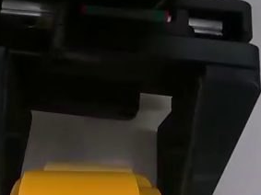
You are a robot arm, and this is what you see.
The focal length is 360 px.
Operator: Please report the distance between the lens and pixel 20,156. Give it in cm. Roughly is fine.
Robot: 14 cm.
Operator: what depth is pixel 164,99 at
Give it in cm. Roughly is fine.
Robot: 20 cm.
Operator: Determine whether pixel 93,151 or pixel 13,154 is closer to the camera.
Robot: Pixel 13,154.
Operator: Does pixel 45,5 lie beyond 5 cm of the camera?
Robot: Yes.
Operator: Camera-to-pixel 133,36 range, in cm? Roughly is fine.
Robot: 12 cm.
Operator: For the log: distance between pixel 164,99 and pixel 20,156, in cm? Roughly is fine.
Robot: 9 cm.
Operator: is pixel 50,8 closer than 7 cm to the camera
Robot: No.
